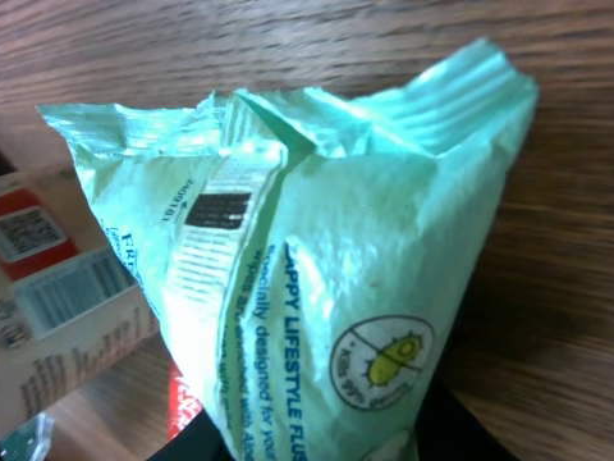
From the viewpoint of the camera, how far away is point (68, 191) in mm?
119

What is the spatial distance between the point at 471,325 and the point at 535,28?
0.06 meters

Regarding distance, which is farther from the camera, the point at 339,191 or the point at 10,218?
the point at 10,218

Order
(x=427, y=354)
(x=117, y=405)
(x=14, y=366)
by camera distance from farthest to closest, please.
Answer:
1. (x=117, y=405)
2. (x=14, y=366)
3. (x=427, y=354)

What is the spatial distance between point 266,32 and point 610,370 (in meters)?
0.09

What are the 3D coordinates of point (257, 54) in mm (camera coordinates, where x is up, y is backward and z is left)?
(37, -88, 10)

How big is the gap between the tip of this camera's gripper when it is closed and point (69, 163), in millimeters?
105

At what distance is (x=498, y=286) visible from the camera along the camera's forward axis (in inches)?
2.98

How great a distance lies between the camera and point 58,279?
0.350 ft

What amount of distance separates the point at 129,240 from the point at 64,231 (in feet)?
0.15

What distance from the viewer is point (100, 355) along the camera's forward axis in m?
0.12

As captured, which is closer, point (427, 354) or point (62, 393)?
point (427, 354)

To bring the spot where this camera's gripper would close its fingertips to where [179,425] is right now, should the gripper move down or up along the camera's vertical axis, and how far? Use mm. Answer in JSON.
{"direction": "down", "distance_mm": 36}

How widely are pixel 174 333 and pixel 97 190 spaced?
39 millimetres

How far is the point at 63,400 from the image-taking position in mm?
284

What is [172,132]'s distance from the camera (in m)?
0.09

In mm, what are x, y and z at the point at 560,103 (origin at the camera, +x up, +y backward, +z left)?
(19, -59, -38)

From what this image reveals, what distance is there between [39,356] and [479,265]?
4.04 inches

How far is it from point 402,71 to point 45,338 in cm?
10.1

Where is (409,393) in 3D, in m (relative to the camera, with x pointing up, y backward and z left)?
(-0.024, -0.061, -0.015)

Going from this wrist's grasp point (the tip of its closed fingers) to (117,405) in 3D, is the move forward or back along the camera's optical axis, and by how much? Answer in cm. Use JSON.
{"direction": "forward", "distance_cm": 13.1}

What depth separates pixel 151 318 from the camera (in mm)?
130

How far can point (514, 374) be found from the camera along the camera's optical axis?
3.17 inches

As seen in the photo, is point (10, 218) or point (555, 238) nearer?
point (555, 238)

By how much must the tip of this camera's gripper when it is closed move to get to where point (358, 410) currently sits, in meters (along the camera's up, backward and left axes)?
(0.009, 0.036, 0.000)

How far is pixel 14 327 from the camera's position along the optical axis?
9.9 cm

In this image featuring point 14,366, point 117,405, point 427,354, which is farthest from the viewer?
point 117,405
